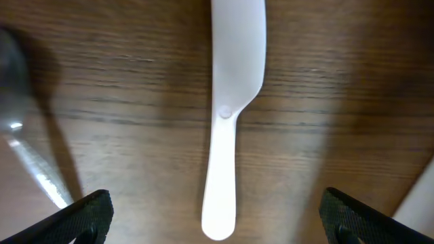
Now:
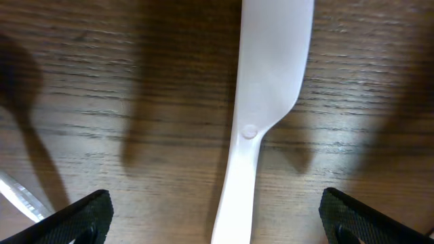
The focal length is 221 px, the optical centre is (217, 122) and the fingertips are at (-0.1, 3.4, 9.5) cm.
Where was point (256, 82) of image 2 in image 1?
[228, 71]
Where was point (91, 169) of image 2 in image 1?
[98, 149]
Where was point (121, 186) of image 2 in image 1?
[123, 165]
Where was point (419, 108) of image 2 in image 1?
[365, 92]
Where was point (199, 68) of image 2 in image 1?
[182, 61]
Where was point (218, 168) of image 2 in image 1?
[203, 147]
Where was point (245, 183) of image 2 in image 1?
[227, 161]
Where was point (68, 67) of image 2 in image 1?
[81, 62]
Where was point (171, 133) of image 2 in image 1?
[163, 116]
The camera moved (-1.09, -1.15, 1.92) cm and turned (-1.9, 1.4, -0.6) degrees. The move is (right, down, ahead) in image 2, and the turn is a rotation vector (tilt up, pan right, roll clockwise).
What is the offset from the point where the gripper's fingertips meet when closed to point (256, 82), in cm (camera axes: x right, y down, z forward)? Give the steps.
In image 1: (228, 71)
Lens distortion: small
Corrected for the turn = (228, 71) rotated by (1.9, -1.4, 0.6) degrees = (223, 63)
Parallax in x = 223 − 256 = -33 px
Pixels from centre = 223 − 217 = 6 px
Depth = (focal length × move right − pixels from centre × move ahead) ÷ parallax = (221 × (-1.09) − 6 × 1.92) ÷ (-33) = (-240.89 − 11.52) ÷ (-33) = -252.41 ÷ (-33) = 7.6 cm
Right of the camera = (x − centre x) × depth ÷ focal length = (256 − 217) × 7.6 ÷ 221 = 1.3 cm
Down from the camera = (y − centre y) × depth ÷ focal length = (82 − 122) × 7.6 ÷ 221 = -1.4 cm
From the fingertips = (right, down, depth) − fingertips = (1.3, -1.4, 7.6) − (-0.1, 3.4, 9.5) = (1.4, -4.8, -1.9) cm
Between the fingers? no
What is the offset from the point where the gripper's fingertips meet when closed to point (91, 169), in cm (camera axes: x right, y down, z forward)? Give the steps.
In image 1: (98, 149)
Lens distortion: small
Corrected for the turn = (98, 149) rotated by (1.9, -1.4, 0.6) degrees = (91, 141)
Parallax in y = 141 − 169 = -28 px
Pixels from centre = 141 − 122 = 19 px
Depth = (focal length × move down − pixels from centre × move ahead) ÷ parallax = (221 × (-1.15) − 19 × 1.92) ÷ (-28) = (-254.15 − 36.48) ÷ (-28) = -290.63 ÷ (-28) = 10.4 cm
Right of the camera = (x − centre x) × depth ÷ focal length = (91 − 217) × 10.4 ÷ 221 = -5.9 cm
Down from the camera = (y − centre y) × depth ÷ focal length = (169 − 122) × 10.4 ÷ 221 = 2.2 cm
From the fingertips = (right, down, depth) − fingertips = (-5.9, 2.2, 10.4) − (-0.1, 3.4, 9.5) = (-5.8, -1.2, 0.9) cm
Between the fingers? no
